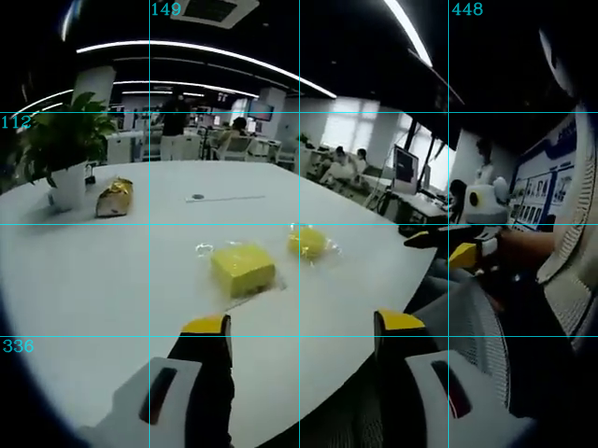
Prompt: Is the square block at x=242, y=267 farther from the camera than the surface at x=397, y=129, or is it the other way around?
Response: The surface at x=397, y=129.

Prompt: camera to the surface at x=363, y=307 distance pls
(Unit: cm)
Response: 31.7 centimetres.

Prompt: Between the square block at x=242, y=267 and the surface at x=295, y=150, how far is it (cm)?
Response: 418.4 centimetres.

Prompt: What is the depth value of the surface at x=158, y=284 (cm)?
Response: 23.7 centimetres.

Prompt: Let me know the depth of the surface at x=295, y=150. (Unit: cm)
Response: 411.8 centimetres.

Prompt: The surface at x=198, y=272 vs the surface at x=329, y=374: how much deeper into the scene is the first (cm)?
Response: 10.3 centimetres.

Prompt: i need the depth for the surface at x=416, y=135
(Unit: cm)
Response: 389.3 centimetres.

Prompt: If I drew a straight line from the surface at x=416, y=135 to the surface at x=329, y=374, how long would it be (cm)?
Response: 514.8 centimetres.

